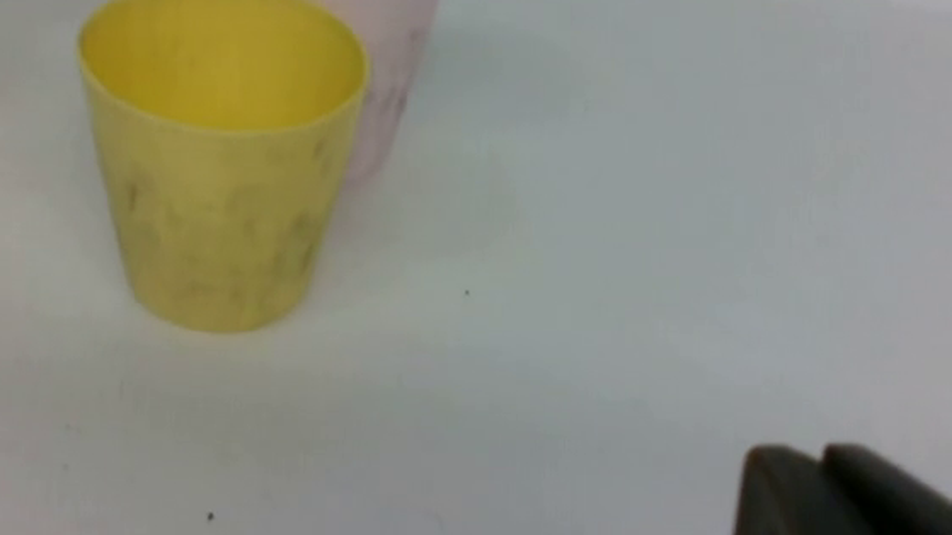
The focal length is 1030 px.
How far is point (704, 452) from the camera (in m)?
0.304
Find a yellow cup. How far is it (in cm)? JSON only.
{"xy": [227, 84], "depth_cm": 31.5}
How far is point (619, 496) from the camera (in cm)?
28.7
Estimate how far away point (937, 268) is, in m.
0.388
